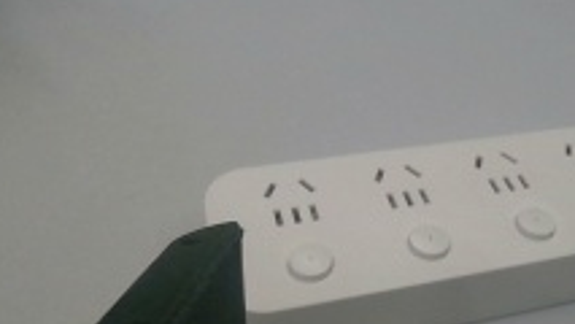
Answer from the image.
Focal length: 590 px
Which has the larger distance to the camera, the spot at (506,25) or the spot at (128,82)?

the spot at (506,25)

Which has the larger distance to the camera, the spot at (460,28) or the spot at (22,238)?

the spot at (460,28)

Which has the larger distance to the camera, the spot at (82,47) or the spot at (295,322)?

the spot at (82,47)

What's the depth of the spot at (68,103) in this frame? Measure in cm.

30.7 centimeters

